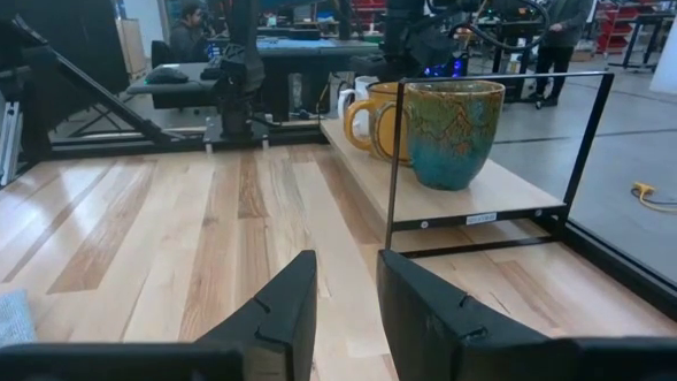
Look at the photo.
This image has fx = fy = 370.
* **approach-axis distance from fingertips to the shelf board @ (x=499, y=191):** 31 centimetres
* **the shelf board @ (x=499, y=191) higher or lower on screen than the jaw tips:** Higher
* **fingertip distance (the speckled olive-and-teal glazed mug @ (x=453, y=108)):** 32 centimetres
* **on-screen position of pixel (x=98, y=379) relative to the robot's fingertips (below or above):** Below
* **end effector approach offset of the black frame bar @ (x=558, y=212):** 28 centimetres
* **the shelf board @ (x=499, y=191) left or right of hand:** Right
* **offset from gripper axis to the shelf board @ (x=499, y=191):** 21 centimetres right; 9 centimetres down
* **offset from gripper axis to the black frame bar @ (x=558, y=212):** 26 centimetres right; 10 centimetres down
